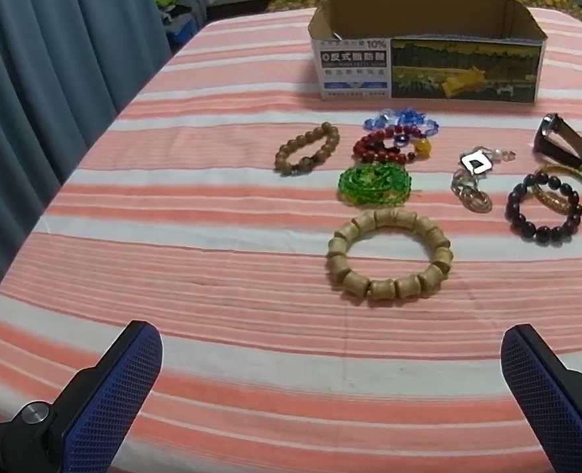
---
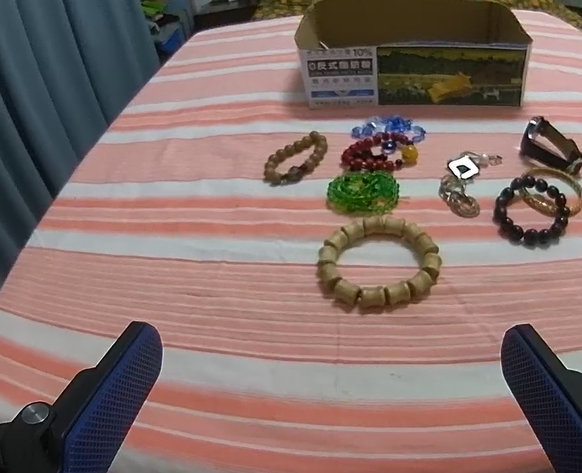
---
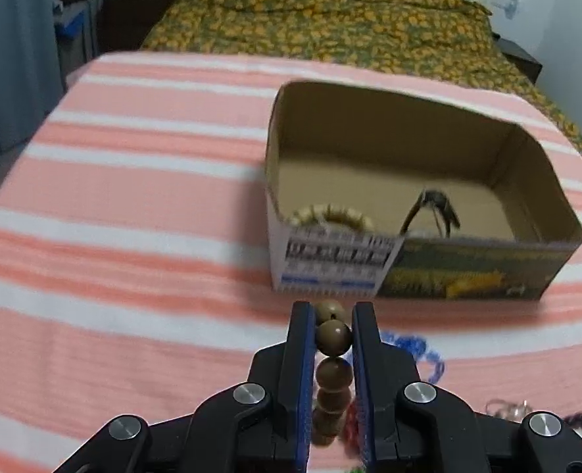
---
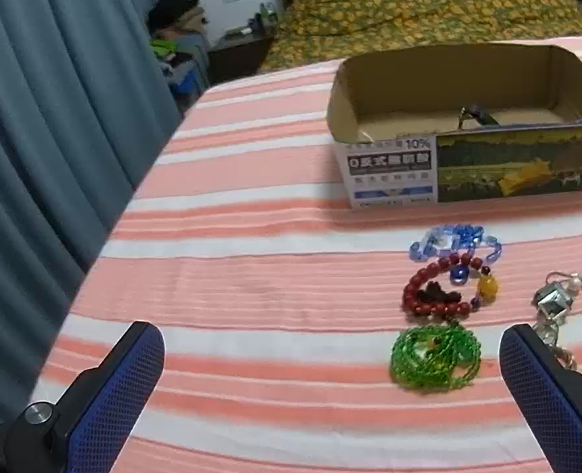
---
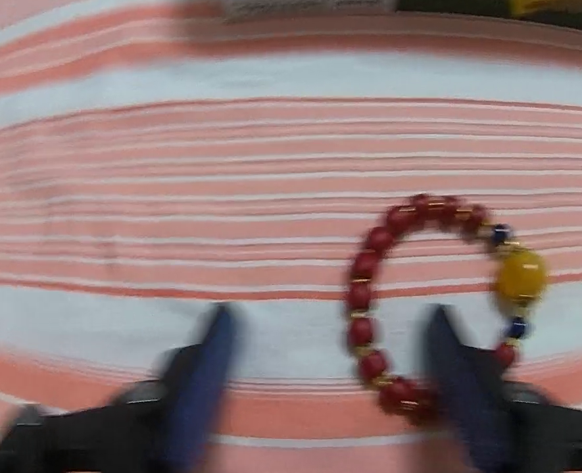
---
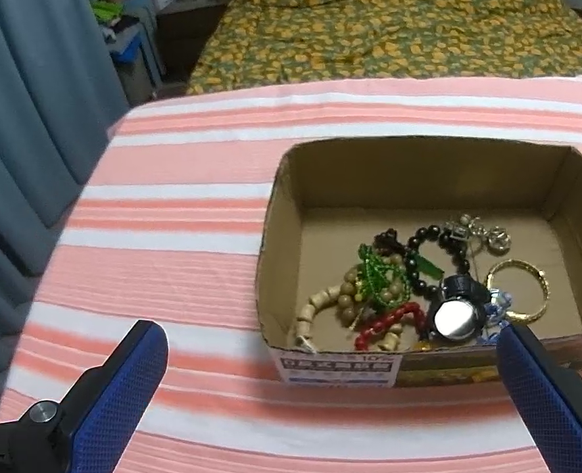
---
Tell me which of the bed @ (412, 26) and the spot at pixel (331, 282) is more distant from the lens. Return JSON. {"estimate": "bed @ (412, 26)"}
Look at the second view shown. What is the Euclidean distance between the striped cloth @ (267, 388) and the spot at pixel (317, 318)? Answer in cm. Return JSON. {"estimate_cm": 6.0}
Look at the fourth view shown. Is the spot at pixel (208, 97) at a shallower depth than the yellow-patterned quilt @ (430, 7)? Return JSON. {"estimate": true}
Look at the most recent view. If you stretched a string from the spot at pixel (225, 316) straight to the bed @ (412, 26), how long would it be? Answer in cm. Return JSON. {"estimate_cm": 143.9}
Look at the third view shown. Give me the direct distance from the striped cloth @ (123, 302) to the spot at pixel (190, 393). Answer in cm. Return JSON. {"estimate_cm": 9.1}
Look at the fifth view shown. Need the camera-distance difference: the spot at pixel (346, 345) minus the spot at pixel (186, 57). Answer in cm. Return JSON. {"estimate_cm": -5.6}
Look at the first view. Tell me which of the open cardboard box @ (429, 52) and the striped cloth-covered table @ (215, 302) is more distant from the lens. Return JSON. {"estimate": "open cardboard box"}
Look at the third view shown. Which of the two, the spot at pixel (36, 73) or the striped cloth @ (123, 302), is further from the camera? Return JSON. {"estimate": "spot at pixel (36, 73)"}
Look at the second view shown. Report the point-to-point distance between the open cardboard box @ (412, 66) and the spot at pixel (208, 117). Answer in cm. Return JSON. {"estimate_cm": 26.4}
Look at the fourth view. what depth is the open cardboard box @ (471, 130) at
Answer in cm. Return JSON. {"estimate_cm": 31.7}
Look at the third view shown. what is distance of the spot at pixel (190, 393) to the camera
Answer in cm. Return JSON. {"estimate_cm": 26.1}
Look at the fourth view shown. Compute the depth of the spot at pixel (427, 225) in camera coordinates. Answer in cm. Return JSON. {"estimate_cm": 36.1}
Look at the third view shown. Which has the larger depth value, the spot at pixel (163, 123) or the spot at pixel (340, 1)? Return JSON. {"estimate": "spot at pixel (340, 1)"}
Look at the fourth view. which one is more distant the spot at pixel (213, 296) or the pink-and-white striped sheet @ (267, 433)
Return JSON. {"estimate": "spot at pixel (213, 296)"}
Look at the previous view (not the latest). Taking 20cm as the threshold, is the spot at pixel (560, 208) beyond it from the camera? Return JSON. {"estimate": false}
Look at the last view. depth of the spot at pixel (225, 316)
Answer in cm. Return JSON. {"estimate_cm": 36.6}
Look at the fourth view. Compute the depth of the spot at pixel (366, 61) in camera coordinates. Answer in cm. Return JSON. {"estimate_cm": 47.3}
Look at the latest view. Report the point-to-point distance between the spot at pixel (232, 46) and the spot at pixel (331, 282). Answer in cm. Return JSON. {"estimate_cm": 130.3}
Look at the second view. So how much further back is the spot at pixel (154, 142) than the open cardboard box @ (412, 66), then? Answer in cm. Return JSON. {"estimate_cm": 6.7}
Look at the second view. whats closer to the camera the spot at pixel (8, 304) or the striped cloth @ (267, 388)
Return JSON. {"estimate": "striped cloth @ (267, 388)"}
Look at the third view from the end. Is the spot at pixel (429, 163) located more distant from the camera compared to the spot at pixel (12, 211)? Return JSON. {"estimate": false}
